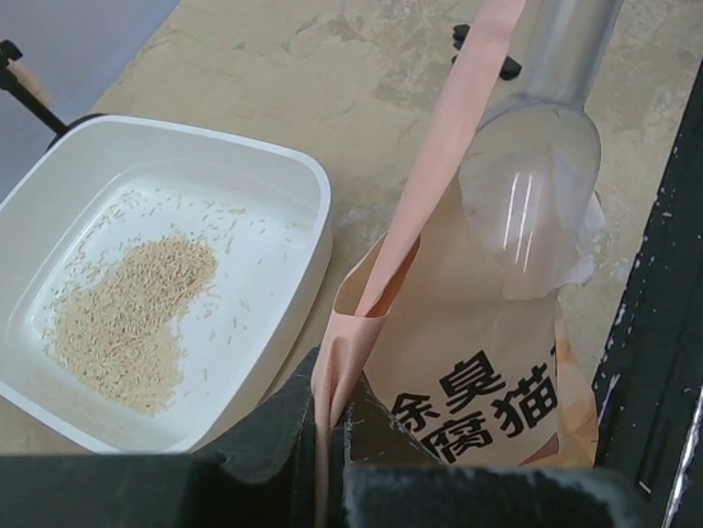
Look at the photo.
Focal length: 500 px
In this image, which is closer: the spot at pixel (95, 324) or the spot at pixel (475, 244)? spot at pixel (475, 244)
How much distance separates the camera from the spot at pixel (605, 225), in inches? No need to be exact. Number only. 16
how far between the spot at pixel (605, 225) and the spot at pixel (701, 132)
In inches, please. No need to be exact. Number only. 5
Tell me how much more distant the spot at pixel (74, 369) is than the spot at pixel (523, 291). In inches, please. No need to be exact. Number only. 12
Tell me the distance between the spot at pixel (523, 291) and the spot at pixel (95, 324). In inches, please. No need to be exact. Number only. 18
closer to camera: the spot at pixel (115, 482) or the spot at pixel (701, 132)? spot at pixel (115, 482)
